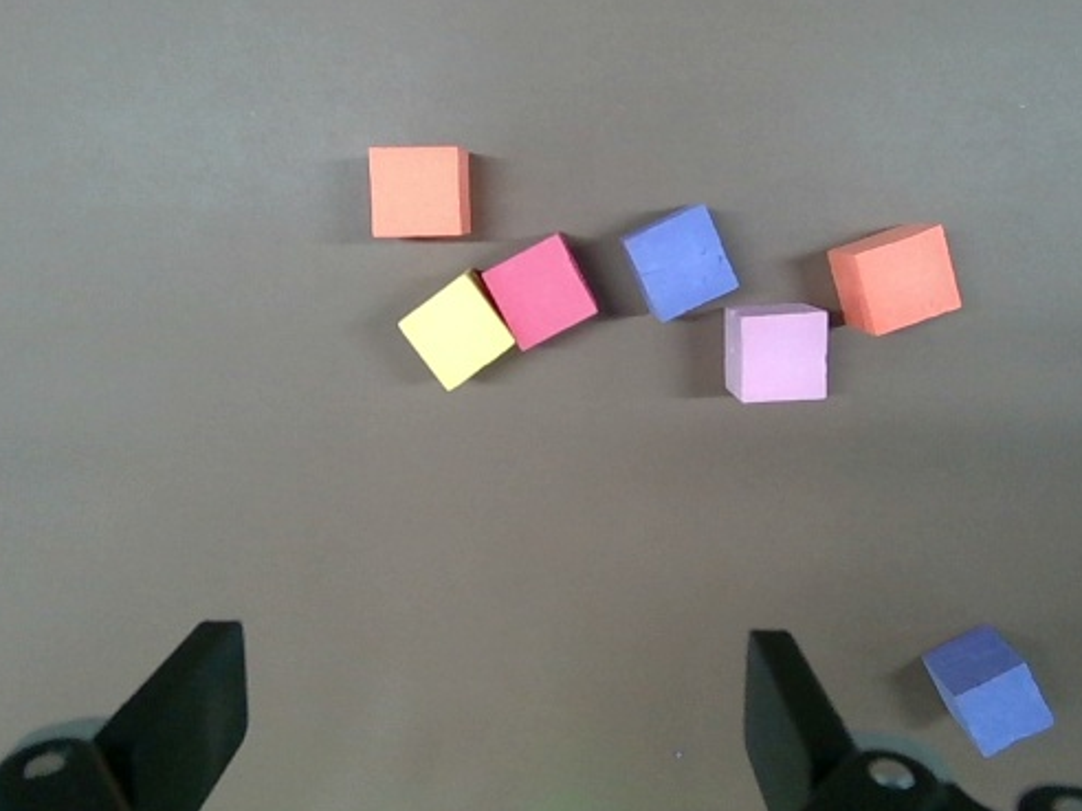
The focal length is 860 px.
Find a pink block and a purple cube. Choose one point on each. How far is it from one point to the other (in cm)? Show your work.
Pink block: pixel (539, 293), depth ≈ 58.3 cm
Purple cube: pixel (775, 343), depth ≈ 58.8 cm
Gap across the image ≈ 16.6 cm
Depth gap = 58.8 − 58.3 = 0.5 cm
Straight-line distance = √(gap across the image² + depth gap²) = √(16.6² + 0.5²) = 16.6 cm
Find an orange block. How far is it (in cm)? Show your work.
Location: (891, 275)
Edge pixels: (838, 294), (951, 265)
Apparent size = √((951 − 838)² + (294 − 265)²) = 117 px
Real size ≈ 7.7 cm
Depth = focal length × real size / apparent size = 860 × 7.7 / 117 = 56.6 cm
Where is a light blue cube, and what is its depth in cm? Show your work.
Location: (986, 684)
Edge pixels: (950, 709), (1028, 668)
Apparent size = √((1028 − 950)² + (709 − 668)²) = 88 px
Real size ≈ 6.5 cm
Depth = focal length × real size / apparent size = 860 × 6.5 / 88 = 63.5 cm
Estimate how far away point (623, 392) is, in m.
0.655
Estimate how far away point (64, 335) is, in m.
0.648
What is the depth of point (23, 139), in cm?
62.4
